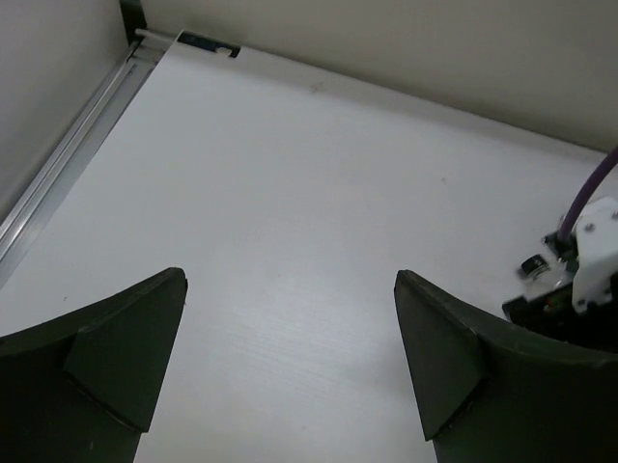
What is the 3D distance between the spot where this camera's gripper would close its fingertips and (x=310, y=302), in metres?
0.33

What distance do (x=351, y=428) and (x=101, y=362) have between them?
38.1cm

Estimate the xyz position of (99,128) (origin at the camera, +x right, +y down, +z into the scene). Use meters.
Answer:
(-0.306, -0.162, 0.571)

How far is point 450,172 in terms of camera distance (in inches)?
23.54

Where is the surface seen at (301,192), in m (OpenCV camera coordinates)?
(0.000, -0.061, 0.546)

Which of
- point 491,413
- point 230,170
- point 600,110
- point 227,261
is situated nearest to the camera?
point 491,413

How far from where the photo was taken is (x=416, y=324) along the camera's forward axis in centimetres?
12.2

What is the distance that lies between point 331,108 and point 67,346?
23.90 inches

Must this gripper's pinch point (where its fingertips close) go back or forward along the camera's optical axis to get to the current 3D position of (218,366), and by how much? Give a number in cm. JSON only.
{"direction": "forward", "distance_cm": 27.5}

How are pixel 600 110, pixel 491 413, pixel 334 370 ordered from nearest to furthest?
1. pixel 491 413
2. pixel 334 370
3. pixel 600 110

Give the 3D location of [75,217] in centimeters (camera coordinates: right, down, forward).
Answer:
(-29.2, -2.3, 48.6)

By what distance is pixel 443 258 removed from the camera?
52.4cm

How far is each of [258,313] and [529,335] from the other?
1.297 ft

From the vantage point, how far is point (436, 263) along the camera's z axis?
519 millimetres

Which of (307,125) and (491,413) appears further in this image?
(307,125)

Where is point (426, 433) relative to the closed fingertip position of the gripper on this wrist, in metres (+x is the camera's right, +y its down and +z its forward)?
(0.043, 0.043, -0.036)

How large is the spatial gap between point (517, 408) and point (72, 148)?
63.8 centimetres

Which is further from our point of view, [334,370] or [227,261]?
[227,261]

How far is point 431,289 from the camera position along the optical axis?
11.6cm

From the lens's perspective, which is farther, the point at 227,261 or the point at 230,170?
the point at 230,170

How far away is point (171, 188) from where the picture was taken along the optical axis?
1.715 ft

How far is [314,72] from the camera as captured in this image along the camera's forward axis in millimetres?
662

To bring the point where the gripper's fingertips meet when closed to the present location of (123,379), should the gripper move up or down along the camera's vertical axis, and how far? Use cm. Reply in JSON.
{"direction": "down", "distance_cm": 2.2}

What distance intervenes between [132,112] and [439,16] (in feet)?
1.59

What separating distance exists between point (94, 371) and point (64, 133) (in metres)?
0.64

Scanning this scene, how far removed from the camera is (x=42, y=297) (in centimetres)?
43.6

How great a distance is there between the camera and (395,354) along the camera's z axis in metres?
0.46
